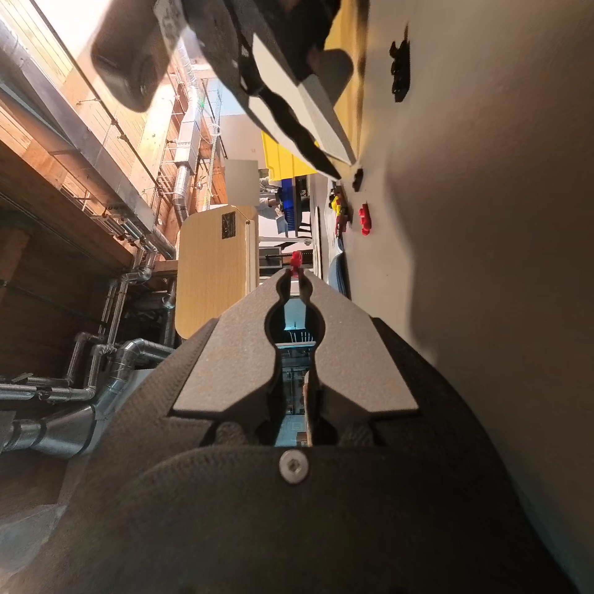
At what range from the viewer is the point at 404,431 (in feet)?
0.20

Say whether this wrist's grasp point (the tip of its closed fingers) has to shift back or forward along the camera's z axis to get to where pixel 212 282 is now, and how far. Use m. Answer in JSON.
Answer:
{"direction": "forward", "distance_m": 0.471}

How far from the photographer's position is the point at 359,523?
0.04 m

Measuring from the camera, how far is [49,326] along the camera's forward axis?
8.567 ft

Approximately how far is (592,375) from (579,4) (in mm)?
66

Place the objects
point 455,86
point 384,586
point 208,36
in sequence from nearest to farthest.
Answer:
point 384,586 < point 455,86 < point 208,36

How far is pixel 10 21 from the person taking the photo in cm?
244.9

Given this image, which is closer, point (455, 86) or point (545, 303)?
point (545, 303)

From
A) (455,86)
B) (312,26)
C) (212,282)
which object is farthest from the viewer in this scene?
(212,282)

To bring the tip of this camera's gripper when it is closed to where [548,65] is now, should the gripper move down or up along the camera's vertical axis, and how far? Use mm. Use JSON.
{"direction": "up", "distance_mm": 31}

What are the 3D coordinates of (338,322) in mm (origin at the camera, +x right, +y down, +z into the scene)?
(16, 10, 95)

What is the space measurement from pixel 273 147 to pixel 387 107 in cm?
37.8

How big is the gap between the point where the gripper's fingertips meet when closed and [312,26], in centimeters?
16.4

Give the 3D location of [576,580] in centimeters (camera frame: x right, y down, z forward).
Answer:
(5.5, 5.6, 4.9)

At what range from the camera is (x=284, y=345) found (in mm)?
4235

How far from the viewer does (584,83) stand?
0.143 feet

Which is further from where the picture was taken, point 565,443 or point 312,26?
point 312,26

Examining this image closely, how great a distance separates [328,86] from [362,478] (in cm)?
23.2

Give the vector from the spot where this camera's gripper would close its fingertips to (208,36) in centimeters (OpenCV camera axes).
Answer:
(-6.6, -17.9, 3.4)

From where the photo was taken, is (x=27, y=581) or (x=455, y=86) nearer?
(x=27, y=581)

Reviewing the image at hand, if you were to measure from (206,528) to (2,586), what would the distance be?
3.07m

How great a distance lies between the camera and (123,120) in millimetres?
3960

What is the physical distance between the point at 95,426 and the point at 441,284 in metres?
3.28

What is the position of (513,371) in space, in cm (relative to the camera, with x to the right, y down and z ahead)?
(5.3, 1.8, 6.1)

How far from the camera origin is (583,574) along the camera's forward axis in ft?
0.16

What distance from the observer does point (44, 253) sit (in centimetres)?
260.9

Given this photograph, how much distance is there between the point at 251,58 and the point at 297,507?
10.30 inches
